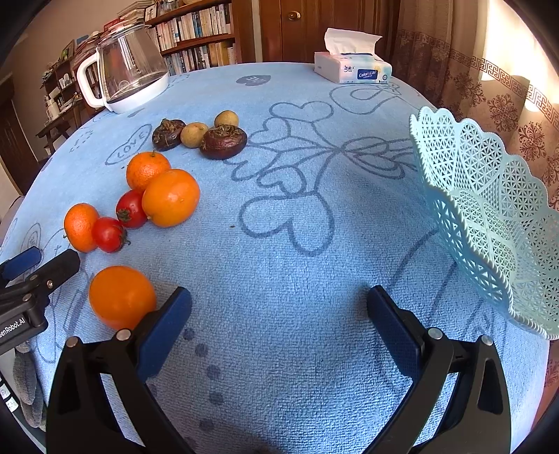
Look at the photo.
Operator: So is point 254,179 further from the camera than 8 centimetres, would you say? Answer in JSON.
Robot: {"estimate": true}
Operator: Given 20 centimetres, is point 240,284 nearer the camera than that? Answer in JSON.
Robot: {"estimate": true}
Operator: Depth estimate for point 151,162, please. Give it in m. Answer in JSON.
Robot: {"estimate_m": 0.140}
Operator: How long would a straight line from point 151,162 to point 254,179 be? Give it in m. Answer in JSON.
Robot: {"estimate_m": 0.083}
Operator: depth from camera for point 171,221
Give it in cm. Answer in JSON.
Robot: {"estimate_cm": 12.8}
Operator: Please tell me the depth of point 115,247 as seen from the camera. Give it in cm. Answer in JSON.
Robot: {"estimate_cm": 12.0}
